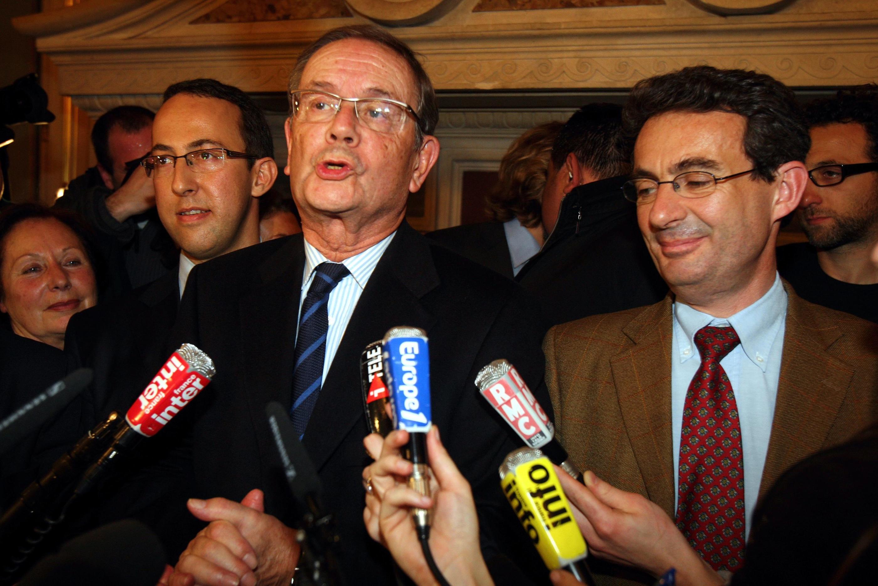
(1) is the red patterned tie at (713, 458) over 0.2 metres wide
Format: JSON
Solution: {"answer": false}
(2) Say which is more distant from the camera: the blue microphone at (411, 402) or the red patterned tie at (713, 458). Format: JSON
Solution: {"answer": "red patterned tie"}
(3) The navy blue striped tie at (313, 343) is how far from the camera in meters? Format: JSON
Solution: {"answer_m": 1.5}
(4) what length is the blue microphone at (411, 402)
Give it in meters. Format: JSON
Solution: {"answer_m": 0.2}
